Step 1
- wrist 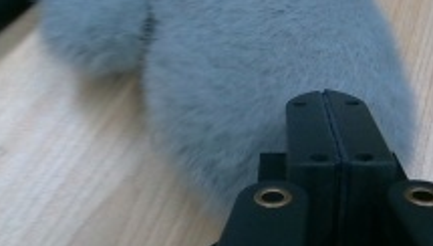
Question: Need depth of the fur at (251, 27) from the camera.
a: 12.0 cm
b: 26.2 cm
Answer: a: 12.0 cm

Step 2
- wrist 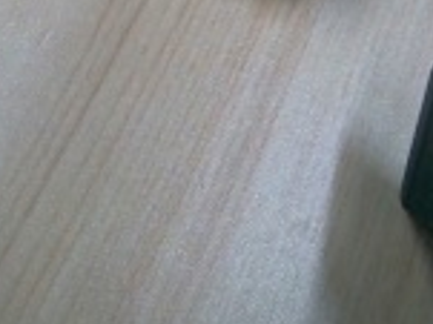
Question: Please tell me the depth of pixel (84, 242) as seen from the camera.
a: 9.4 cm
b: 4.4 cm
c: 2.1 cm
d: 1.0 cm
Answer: a: 9.4 cm

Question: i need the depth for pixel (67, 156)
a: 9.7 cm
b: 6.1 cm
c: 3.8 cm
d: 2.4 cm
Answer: a: 9.7 cm

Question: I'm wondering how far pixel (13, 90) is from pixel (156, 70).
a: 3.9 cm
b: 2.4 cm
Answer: b: 2.4 cm

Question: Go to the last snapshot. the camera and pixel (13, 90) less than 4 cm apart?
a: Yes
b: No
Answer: b: No

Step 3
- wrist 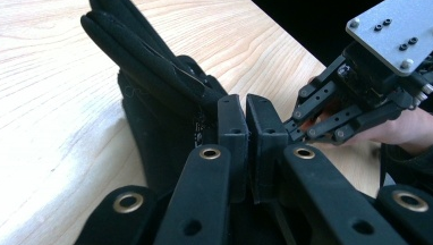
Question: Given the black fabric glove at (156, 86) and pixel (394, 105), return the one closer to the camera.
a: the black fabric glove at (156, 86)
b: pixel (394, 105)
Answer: a: the black fabric glove at (156, 86)

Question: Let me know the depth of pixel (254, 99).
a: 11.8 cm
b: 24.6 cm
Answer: a: 11.8 cm

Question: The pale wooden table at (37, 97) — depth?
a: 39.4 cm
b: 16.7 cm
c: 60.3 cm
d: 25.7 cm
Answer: b: 16.7 cm

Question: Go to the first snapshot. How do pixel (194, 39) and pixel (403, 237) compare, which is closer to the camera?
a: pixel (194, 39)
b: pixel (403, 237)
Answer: b: pixel (403, 237)

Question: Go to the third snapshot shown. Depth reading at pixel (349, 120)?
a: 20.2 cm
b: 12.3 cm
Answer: a: 20.2 cm

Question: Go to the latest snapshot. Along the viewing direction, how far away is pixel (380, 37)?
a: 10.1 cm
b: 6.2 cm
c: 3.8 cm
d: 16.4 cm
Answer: d: 16.4 cm

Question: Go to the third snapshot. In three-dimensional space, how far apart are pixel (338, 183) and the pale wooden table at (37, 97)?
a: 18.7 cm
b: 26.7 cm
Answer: a: 18.7 cm

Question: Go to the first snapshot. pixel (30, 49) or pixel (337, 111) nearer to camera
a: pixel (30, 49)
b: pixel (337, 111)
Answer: b: pixel (337, 111)

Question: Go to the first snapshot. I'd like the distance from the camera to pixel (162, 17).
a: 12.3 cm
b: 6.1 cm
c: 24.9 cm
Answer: a: 12.3 cm

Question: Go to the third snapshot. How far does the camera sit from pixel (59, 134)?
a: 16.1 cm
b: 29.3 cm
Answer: a: 16.1 cm

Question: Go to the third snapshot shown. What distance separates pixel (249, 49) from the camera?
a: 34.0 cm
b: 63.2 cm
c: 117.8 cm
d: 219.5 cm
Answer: a: 34.0 cm

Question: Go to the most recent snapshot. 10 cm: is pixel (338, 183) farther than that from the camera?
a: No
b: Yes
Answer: a: No

